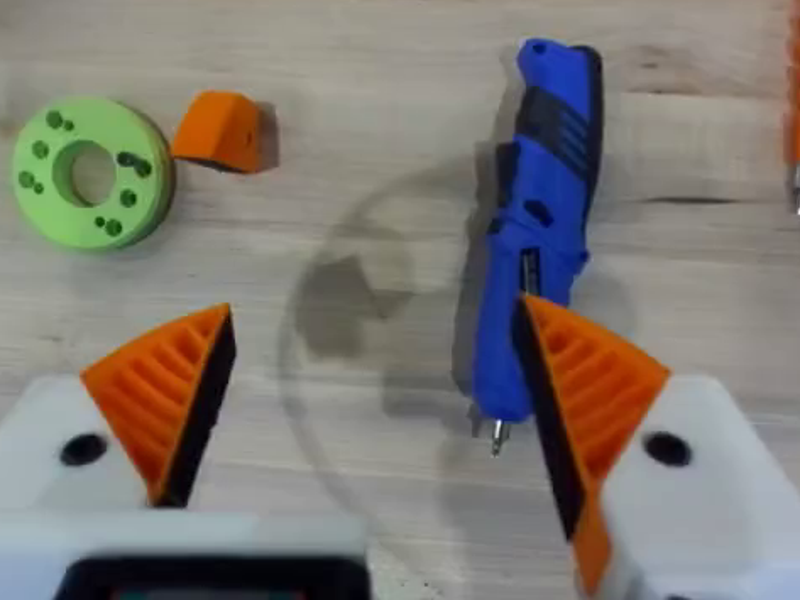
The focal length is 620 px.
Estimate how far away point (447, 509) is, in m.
0.379
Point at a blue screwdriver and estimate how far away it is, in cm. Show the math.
Location: (536, 193)
Edges: (502, 444), (568, 46)
Apparent size = sqrt((568 - 502)^2 + (444 - 46)^2) = 403 px
Real size: about 21.6 cm
Distance = focal length * real size / apparent size = 620 * 21.6 / 403 = 33.2 cm
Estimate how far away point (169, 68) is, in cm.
36.1
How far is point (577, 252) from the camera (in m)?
0.324
